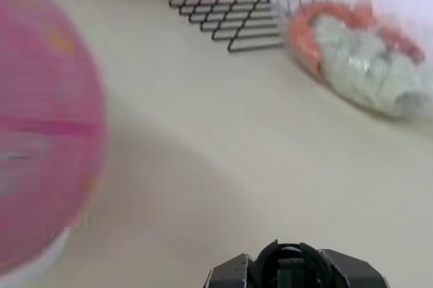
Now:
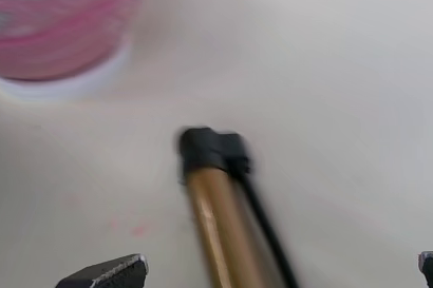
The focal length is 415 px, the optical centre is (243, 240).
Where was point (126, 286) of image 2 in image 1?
on the gripper
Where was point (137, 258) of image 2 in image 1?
on the gripper
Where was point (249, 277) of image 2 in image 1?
out of view
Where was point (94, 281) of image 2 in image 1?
on the gripper
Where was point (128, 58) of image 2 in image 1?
[84, 232]
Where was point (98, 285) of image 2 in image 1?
on the gripper
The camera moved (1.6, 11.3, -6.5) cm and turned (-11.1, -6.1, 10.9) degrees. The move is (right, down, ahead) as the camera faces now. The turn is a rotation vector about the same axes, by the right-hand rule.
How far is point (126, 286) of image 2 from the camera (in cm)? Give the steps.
In image 1: it moves with the camera, so can't triangulate
Depth: about 8.9 cm
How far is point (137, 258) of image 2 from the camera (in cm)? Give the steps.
In image 1: it moves with the camera, so can't triangulate
Depth: about 9.6 cm
